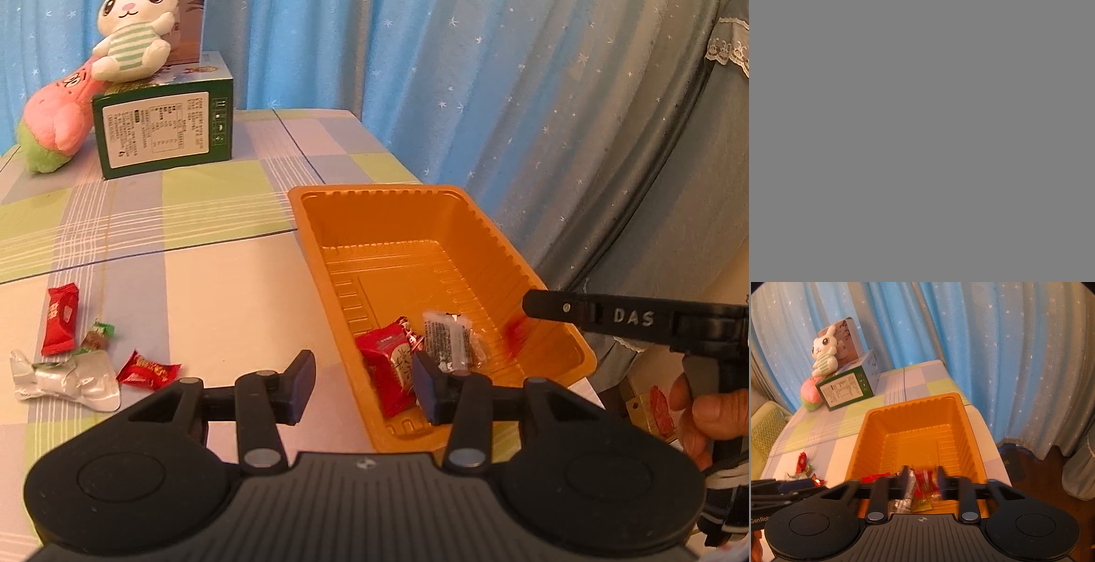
Query: Farther one, the orange tray near x=914, y=405 or point x=862, y=375?
A) point x=862, y=375
B) the orange tray near x=914, y=405
Result: A) point x=862, y=375
Query: Camera-to-red candy near x=923, y=479 range?
A) 0.61 meters
B) 0.07 meters
C) 0.14 meters
D) 0.29 meters
Result: C) 0.14 meters
Query: depth from camera for point x=952, y=364
A) 0.17 meters
B) 0.08 meters
C) 0.77 meters
D) 0.36 meters
Result: C) 0.77 meters
Query: What's the distance from my viewpoint to point x=904, y=377?
A) 0.62 meters
B) 0.39 meters
C) 0.24 meters
Result: A) 0.62 meters
Query: Check which of point x=855, y=424 and point x=1038, y=508 is farther from the camera.
A) point x=855, y=424
B) point x=1038, y=508
Result: A) point x=855, y=424
Query: What's the distance to point x=801, y=408 from the camera position?
A) 0.71 meters
B) 0.48 meters
C) 1.50 meters
D) 1.03 meters
Result: A) 0.71 meters
